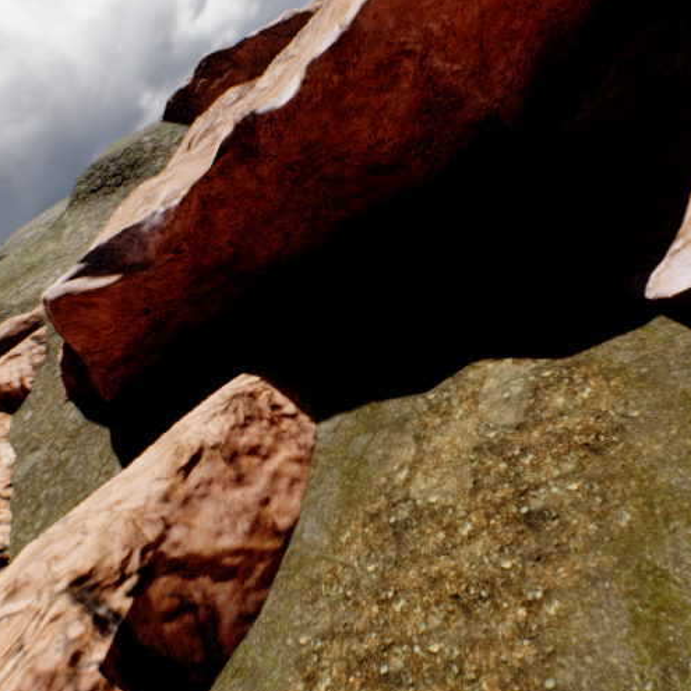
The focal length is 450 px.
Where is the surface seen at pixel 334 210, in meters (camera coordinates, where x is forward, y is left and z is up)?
(19.66, 0.50, 5.97)

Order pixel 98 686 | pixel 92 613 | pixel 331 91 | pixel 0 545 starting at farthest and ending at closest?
pixel 0 545 > pixel 331 91 > pixel 92 613 > pixel 98 686

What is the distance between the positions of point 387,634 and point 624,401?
722 cm

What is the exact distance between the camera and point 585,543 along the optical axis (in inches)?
342

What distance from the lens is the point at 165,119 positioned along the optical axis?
5868 centimetres

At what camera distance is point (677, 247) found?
1093cm

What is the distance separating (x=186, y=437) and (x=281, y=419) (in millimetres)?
2880

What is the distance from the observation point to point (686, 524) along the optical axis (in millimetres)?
8114

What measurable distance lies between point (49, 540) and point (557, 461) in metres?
14.5

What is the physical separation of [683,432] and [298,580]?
30.3 ft

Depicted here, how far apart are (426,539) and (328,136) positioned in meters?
13.8

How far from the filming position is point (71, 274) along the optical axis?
18.9m

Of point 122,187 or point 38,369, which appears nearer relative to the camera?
point 38,369

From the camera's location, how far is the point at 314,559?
1130 centimetres

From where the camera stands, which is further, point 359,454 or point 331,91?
point 331,91

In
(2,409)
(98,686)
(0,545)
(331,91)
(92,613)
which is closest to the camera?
(98,686)

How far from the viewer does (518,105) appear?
1864cm

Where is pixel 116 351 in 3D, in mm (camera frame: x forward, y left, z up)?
(20528, 10537, -253)

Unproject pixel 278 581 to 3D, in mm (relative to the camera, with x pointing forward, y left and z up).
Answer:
(11401, 1710, -6005)

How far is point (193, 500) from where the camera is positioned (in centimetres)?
1216

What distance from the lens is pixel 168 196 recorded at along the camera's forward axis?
17.9 m

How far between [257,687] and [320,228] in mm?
16535
